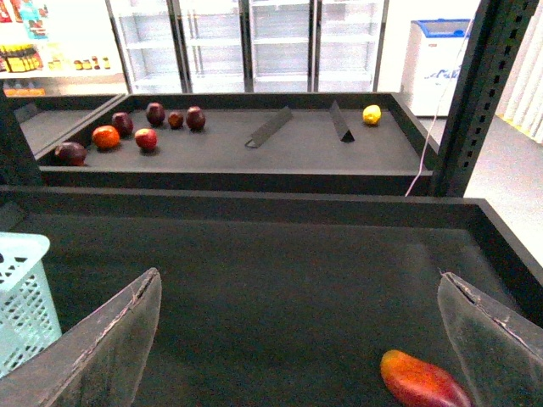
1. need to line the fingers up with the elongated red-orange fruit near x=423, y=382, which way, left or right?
Right.
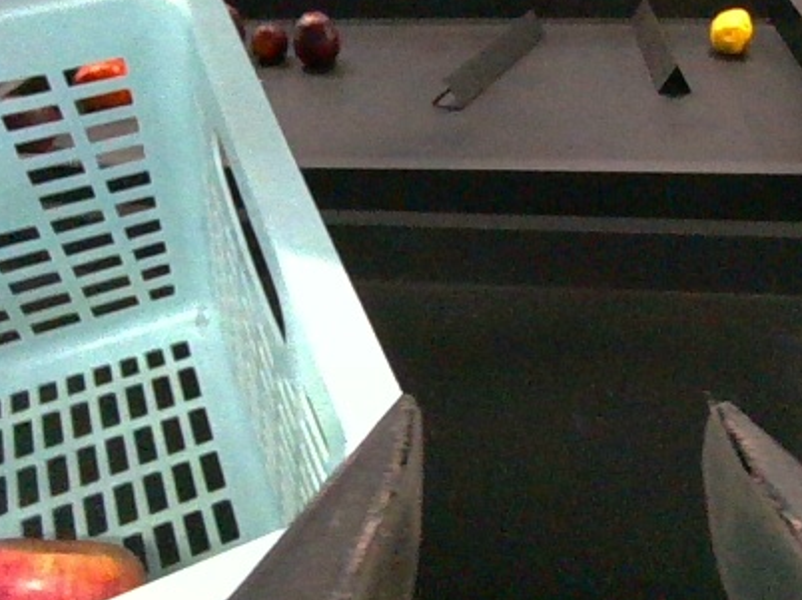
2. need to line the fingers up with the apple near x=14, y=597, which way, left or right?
Left.
